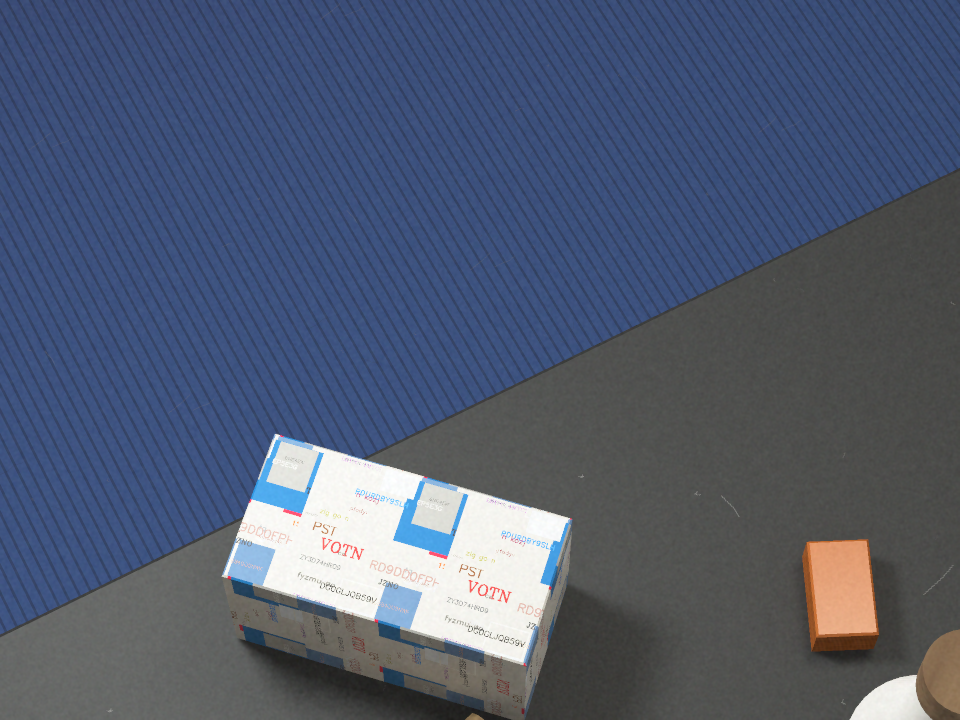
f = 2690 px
Which is nearest the camera out of pixel (227, 507) and the box located at (398, 577)?
Answer: the box located at (398, 577)
What's the distance to the block located at (840, 595) from the camera position?
Answer: 1.13 m
If you stretched a string from the box located at (398, 577) straight to the block located at (840, 595), how long would it be?
Answer: 0.19 m
So which is further, pixel (304, 585) or pixel (307, 139)?
Answer: pixel (307, 139)
please estimate depth for pixel (243, 472)
Answer: 2.02 m
From the camera, how far is pixel (463, 332)?
Answer: 2.07 m
How far is pixel (463, 332) away from pixel (839, 41)?
Answer: 0.40 m
Camera distance of pixel (839, 41)?
Answer: 2.18 m
